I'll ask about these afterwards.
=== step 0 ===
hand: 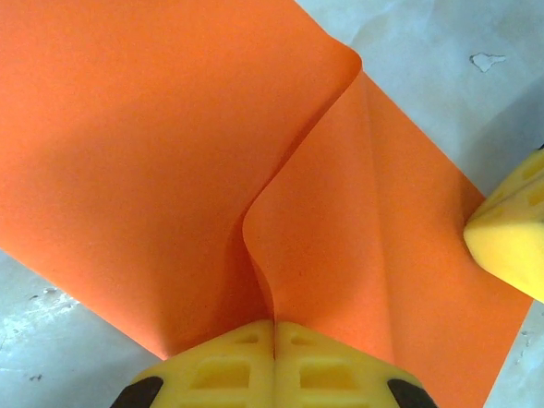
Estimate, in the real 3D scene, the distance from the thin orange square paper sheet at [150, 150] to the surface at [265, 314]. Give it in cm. About 5.1 centimeters apart.
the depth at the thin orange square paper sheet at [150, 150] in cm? The thin orange square paper sheet at [150, 150] sits about 8.9 centimeters away.
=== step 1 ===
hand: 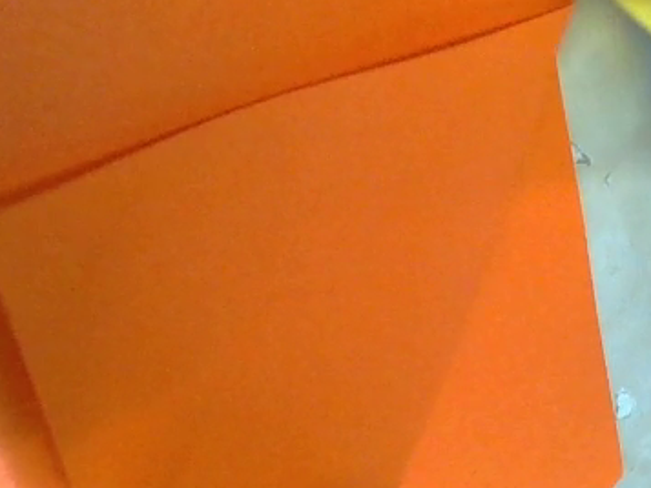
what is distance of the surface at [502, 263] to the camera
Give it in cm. 10.5 centimeters, roughly.
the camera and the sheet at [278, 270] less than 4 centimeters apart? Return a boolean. false
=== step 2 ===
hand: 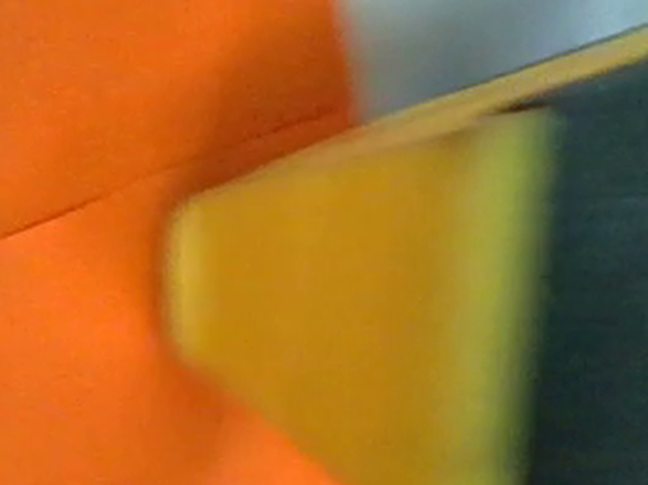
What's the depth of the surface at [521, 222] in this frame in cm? That's 6.7 centimeters.
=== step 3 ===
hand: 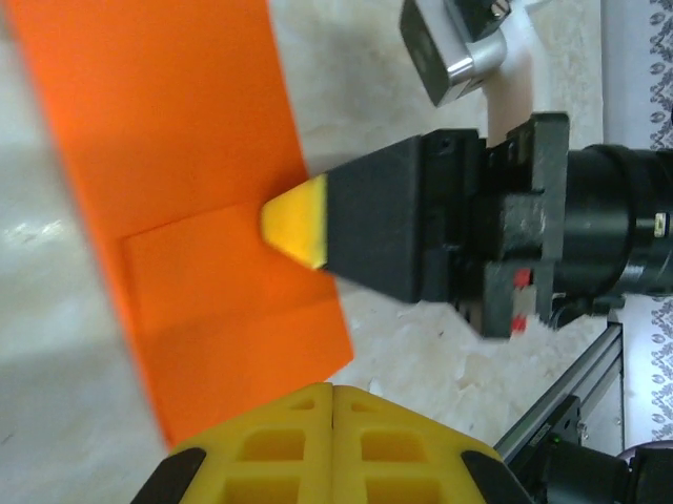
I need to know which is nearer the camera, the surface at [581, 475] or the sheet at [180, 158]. I'd say the sheet at [180, 158].
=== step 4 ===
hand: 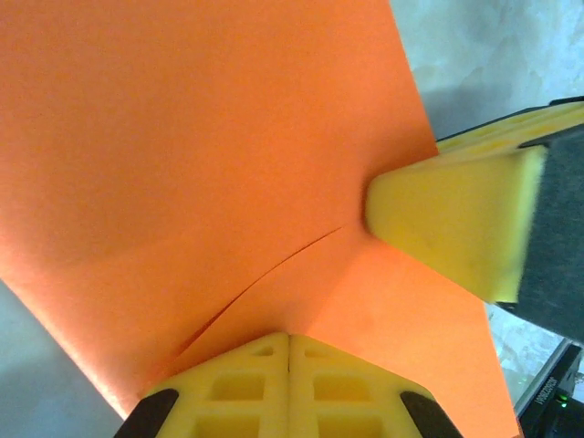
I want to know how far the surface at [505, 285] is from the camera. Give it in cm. I'd say 7.5 centimeters.
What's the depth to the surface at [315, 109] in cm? Estimated at 8.7 centimeters.
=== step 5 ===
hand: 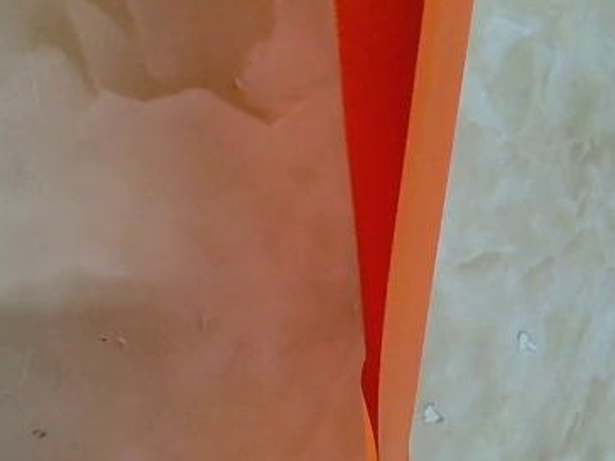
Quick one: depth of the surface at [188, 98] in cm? 11.7 centimeters from the camera.
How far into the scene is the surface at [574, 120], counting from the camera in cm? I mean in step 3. Close to 44.3 centimeters.
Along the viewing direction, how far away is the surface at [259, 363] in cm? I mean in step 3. About 17.7 centimeters.
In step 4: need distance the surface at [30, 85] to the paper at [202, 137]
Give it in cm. Looks like 2.8 centimeters.
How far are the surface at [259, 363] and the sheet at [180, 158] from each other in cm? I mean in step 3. Roughly 8.9 centimeters.
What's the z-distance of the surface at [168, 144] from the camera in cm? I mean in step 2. Its depth is about 9.3 centimeters.
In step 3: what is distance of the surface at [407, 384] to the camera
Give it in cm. That's 24.9 centimeters.
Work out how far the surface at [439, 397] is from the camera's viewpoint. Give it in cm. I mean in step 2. Estimated at 7.0 centimeters.
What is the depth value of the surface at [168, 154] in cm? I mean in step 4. Approximately 6.6 centimeters.
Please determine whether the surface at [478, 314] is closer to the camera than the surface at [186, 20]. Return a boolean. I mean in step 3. true
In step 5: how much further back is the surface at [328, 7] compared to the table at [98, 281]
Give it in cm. I'd say 2.2 centimeters.
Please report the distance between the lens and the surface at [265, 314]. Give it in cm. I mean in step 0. It's about 9.5 centimeters away.
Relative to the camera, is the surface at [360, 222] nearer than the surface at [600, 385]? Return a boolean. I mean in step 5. true
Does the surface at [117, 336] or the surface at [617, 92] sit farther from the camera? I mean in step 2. The surface at [117, 336].
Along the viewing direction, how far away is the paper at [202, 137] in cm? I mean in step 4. Close to 7.0 centimeters.
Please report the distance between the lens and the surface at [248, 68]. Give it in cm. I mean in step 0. 10.0 centimeters from the camera.
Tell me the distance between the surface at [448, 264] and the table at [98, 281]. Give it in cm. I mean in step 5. 10.0 centimeters
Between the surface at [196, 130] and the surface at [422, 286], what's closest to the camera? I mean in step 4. Pretty sure it's the surface at [196, 130].
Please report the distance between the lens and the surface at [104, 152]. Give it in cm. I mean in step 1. Maybe 6.7 centimeters.
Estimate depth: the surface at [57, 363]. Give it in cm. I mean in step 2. 8.6 centimeters.
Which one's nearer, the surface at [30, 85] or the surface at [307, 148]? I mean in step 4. The surface at [30, 85].
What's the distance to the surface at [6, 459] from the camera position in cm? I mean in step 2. 8.3 centimeters from the camera.
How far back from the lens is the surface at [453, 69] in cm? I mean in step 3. About 15.0 centimeters from the camera.
